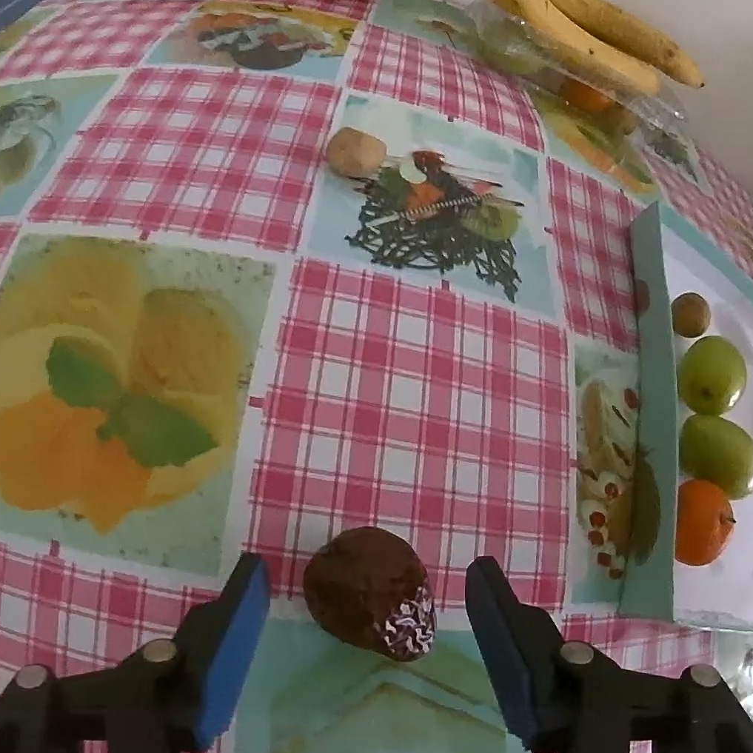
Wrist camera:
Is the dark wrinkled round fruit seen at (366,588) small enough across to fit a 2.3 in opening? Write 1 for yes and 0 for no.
1
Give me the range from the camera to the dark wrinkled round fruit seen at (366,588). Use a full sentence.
The dark wrinkled round fruit seen at (366,588) sits 4.7 in from the camera.
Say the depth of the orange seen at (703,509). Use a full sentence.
Relative to the camera, the orange seen at (703,509) sits at a depth of 6.2 in.
